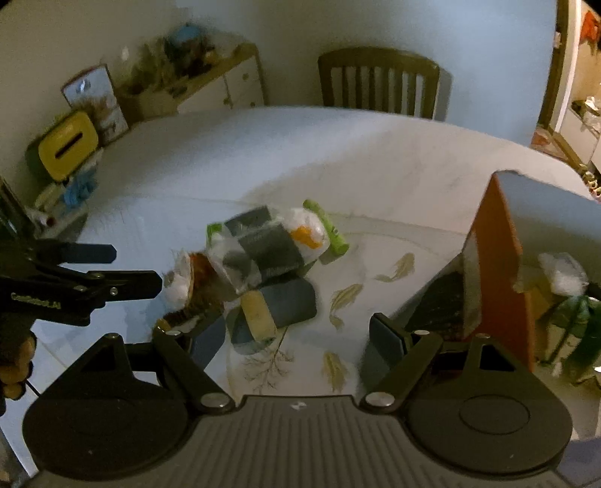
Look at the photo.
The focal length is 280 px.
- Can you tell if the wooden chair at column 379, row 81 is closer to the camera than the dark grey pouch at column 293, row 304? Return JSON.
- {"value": false}
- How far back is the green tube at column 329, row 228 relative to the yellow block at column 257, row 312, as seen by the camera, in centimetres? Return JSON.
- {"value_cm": 5.4}
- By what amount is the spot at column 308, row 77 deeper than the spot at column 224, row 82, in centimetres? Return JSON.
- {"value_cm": 20.7}
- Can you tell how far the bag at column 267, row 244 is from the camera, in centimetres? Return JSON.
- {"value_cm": 26.5}
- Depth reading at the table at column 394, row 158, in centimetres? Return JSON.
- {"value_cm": 39.1}
